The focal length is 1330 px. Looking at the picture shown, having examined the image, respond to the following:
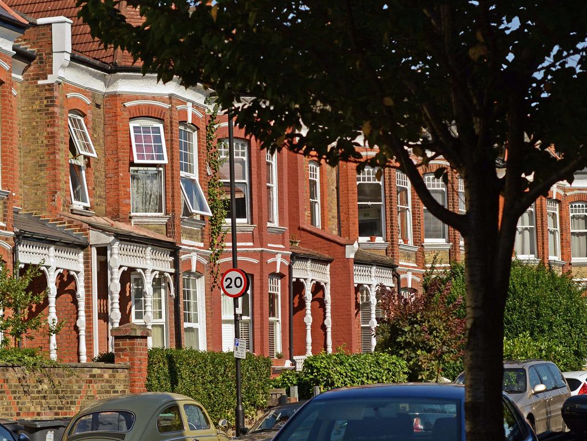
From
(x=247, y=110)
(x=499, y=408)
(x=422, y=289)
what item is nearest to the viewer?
(x=499, y=408)

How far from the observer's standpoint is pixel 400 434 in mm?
9530

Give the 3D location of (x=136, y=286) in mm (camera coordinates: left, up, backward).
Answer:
(3944, -1660, -33492)

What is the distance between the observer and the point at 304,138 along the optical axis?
9.08 m

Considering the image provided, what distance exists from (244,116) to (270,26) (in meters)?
0.97

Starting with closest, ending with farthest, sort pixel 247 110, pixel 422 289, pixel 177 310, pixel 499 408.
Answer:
pixel 499 408
pixel 247 110
pixel 177 310
pixel 422 289

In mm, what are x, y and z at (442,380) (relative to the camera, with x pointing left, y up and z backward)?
(-3889, -4169, -34732)

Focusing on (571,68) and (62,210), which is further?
(62,210)

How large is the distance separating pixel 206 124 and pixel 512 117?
28.4 metres

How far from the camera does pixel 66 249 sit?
30.4 meters

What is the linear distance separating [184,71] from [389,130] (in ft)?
4.78

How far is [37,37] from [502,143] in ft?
82.6

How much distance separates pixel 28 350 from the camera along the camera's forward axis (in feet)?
83.6

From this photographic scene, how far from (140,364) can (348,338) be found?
1515 centimetres

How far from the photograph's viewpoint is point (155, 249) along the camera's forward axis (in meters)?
33.2

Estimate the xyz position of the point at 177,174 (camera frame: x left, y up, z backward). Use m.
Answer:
(2.98, 1.18, -34.33)

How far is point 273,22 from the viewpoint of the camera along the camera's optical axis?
26.8ft

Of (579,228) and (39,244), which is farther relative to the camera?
(579,228)

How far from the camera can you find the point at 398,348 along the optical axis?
3624 cm

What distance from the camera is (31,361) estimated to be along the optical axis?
24.0 metres

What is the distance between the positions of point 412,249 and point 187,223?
13850 mm

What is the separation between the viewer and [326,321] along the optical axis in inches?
1653

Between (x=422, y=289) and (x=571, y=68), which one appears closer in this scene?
(x=571, y=68)
